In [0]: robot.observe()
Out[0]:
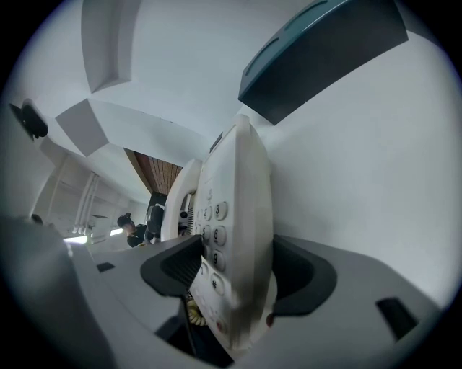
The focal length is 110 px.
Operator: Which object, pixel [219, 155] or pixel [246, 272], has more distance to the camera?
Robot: Pixel [219, 155]
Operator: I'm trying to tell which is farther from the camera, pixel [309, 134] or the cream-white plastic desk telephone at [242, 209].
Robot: Pixel [309, 134]
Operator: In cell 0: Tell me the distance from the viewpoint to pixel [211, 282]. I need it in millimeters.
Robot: 69 millimeters
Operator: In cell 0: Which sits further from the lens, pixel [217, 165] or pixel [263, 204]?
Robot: Pixel [217, 165]
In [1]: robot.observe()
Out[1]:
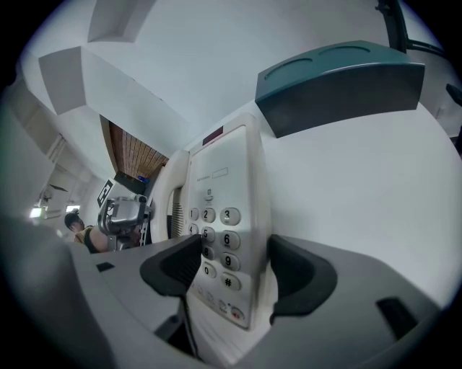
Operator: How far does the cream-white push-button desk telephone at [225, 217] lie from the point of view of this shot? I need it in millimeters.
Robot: 80 millimeters
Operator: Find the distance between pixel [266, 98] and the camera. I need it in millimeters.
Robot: 96 millimeters
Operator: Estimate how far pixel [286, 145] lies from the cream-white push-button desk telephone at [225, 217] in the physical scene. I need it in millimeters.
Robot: 119 millimeters
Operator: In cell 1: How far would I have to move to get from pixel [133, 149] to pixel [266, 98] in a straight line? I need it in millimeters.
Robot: 1498 millimeters
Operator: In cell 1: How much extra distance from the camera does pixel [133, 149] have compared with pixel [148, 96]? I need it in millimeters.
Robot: 694 millimeters
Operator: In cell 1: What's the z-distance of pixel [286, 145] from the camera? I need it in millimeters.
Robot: 130 millimeters
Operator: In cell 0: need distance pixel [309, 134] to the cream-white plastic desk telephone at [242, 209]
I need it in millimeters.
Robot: 101 millimeters
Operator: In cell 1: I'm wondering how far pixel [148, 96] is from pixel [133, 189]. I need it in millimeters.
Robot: 1515 millimeters
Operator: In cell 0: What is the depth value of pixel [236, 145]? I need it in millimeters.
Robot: 85 millimeters
